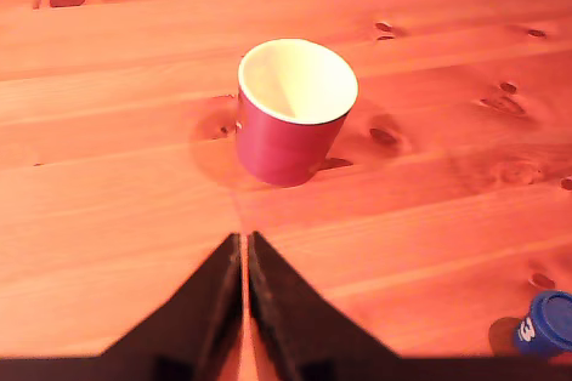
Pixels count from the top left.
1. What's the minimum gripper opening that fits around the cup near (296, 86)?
2.9 in
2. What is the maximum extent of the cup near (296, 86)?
4.3 in
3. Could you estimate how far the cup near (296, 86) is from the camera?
16.9 in
